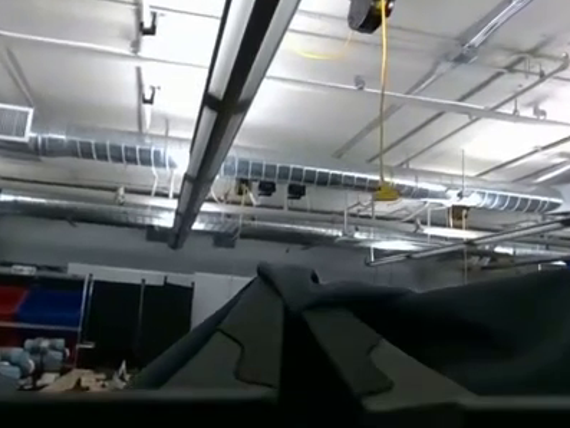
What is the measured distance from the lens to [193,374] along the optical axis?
2.39 inches

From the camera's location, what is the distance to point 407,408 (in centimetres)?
4.8

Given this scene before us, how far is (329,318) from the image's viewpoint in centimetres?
8.2

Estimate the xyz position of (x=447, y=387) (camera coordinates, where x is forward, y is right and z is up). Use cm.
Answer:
(6.2, 2.1, -2.3)

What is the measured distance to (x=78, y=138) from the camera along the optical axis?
4.04 metres

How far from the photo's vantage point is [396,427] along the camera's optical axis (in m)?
0.05

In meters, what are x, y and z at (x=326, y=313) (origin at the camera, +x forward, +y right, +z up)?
(0.085, 0.007, -0.018)

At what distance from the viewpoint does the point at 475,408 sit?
3.7cm

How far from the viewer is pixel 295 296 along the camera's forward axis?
9.2cm

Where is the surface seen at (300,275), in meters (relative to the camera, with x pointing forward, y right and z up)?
(0.107, 0.003, -0.014)

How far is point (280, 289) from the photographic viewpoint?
0.316ft

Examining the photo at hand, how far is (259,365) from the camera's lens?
6.5 cm
